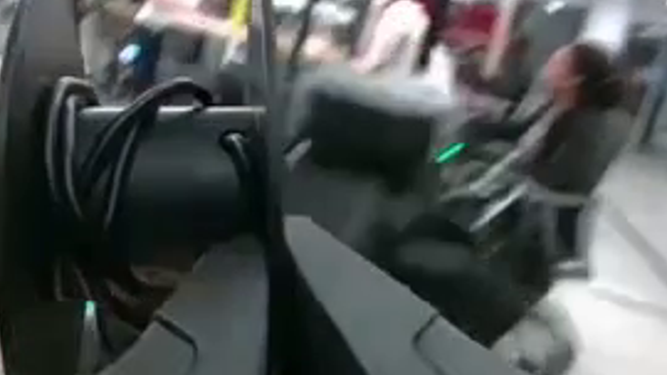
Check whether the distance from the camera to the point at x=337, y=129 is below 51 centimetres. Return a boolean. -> True
